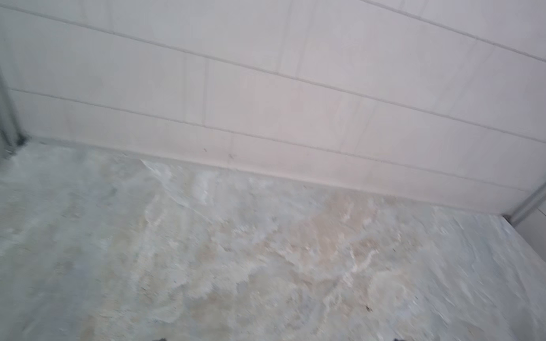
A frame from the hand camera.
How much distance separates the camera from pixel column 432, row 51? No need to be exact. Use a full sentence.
Pixel column 432, row 51 has a depth from the camera of 50 centimeters.

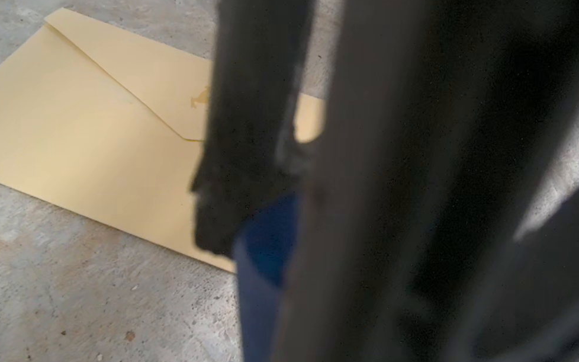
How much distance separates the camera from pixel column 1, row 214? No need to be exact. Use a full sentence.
Pixel column 1, row 214 has a depth from the camera of 19 centimeters.

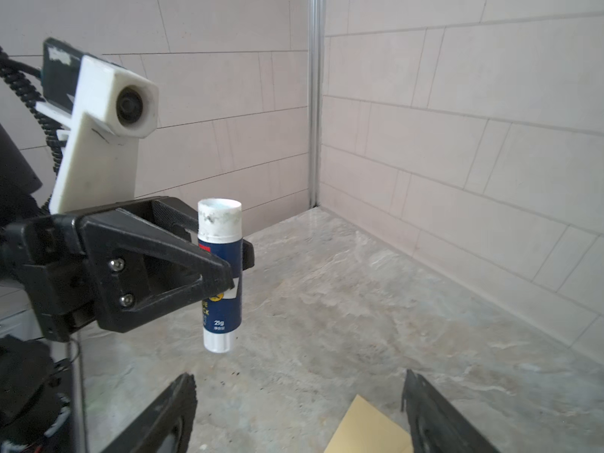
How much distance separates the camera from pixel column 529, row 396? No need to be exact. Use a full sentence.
Pixel column 529, row 396 has a depth from the camera of 39 centimeters.

